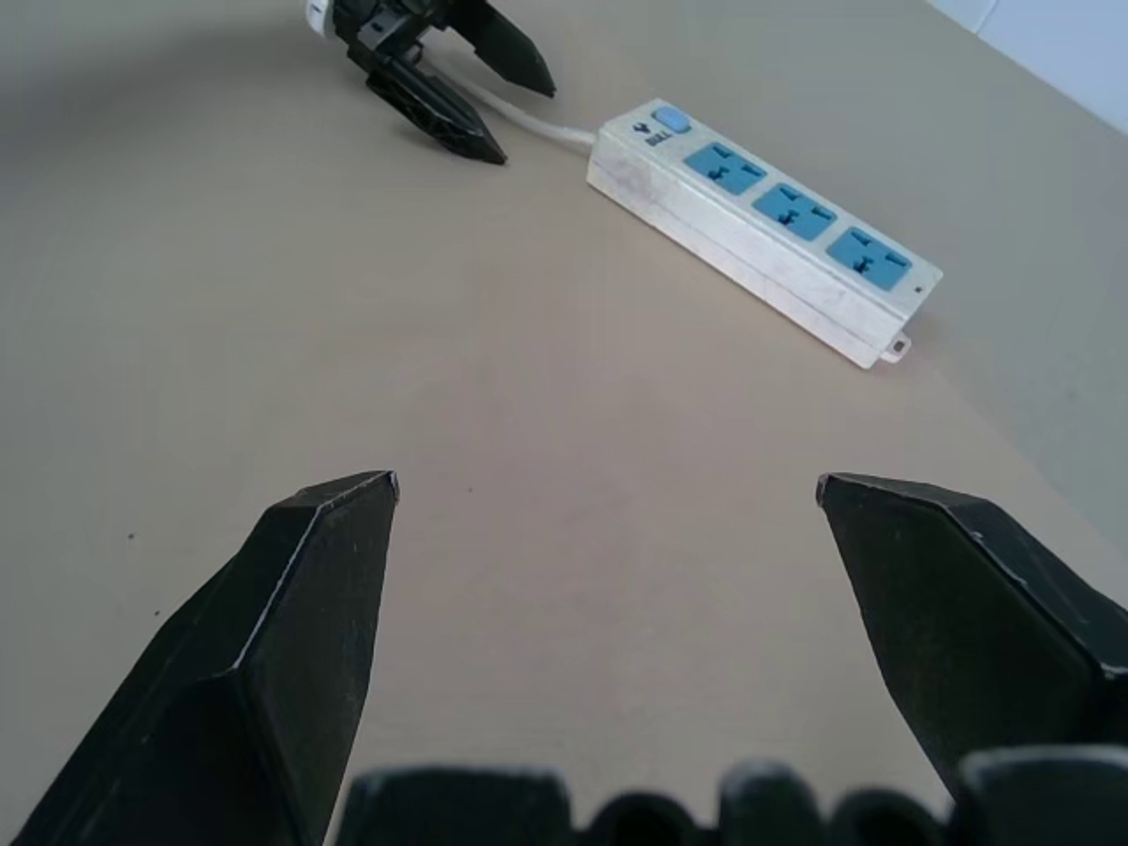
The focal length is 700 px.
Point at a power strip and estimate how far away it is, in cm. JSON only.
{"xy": [816, 263], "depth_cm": 32.2}
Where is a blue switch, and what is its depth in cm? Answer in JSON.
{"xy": [667, 115], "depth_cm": 37.2}
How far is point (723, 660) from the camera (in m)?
0.228
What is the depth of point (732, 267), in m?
0.349
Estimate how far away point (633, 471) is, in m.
0.270
